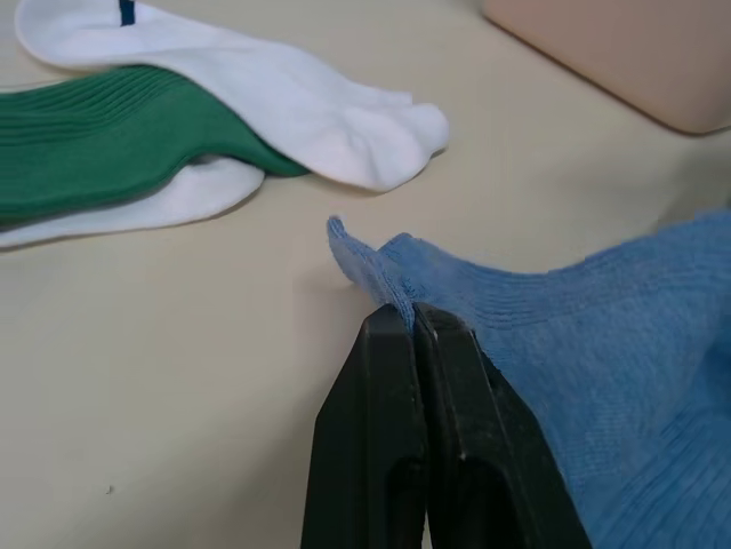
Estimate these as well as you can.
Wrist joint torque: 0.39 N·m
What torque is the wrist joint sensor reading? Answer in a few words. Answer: 0.39 N·m
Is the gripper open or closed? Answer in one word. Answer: Closed
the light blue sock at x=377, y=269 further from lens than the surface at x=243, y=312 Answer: no
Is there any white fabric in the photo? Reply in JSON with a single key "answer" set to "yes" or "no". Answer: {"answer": "yes"}
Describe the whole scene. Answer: Black gripper jaws are pinching the edge of a ribbed blue knit item above a pale, cream-coloured surface. White and green socks lie together at the upper left. Part of a smooth, beige-pink object with a rounded corner shows at the upper right.
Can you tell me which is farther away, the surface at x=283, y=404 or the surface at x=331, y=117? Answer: the surface at x=331, y=117
